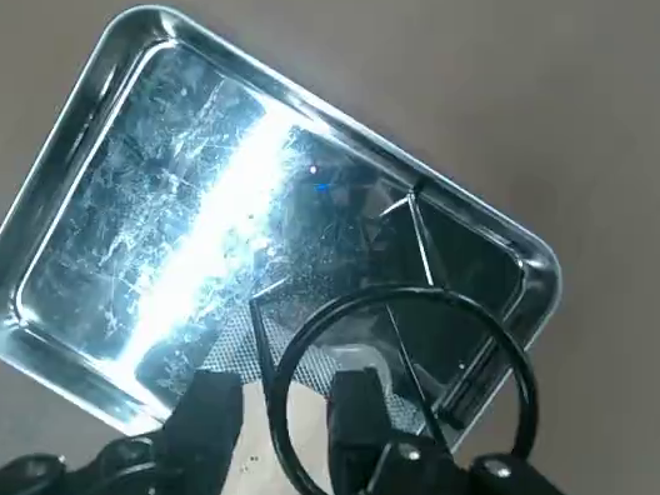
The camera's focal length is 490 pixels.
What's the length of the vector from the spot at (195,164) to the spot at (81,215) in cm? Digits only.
7.0
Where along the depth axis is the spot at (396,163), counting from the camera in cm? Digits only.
25.5
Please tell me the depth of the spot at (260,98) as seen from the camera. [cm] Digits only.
25.4
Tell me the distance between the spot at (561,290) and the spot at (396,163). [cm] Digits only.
11.5
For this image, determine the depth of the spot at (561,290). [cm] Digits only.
26.7
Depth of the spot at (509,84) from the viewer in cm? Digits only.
25.3
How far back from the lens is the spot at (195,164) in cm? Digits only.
25.9
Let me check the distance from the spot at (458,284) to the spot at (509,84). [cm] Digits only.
10.9
